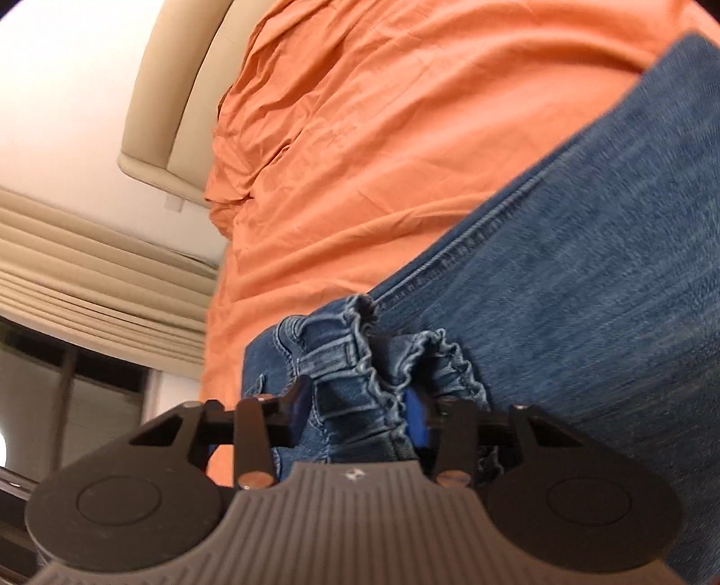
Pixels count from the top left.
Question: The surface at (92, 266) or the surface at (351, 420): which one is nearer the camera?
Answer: surface at (351, 420)

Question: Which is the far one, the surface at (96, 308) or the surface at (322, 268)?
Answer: surface at (96, 308)

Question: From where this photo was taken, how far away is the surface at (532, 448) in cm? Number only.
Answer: 6.3

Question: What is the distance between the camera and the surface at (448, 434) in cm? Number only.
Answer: 7.5

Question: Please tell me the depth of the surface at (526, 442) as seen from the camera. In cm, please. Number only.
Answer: 6.6

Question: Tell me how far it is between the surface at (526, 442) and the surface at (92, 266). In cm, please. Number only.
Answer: 172.1

